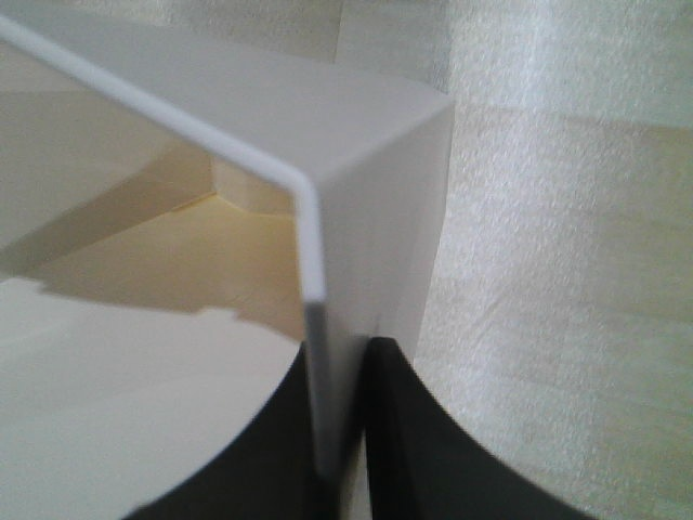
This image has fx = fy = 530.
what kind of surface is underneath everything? A pale, light grey-beige surface that looks like wood-effect planks.
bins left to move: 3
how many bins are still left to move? 3 bins
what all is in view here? A white open box or bin, dark gripper fingers at the bottom edge, and a pale floor or tabletop.
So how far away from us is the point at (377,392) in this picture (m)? about 0.090 metres
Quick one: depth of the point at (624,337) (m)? about 0.727 metres
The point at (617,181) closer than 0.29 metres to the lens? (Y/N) N
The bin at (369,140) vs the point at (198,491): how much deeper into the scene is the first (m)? about 0.026 metres
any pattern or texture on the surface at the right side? Yes, it has a mottled, wood-like grain in pale grey and beige with faint plank-like lines.
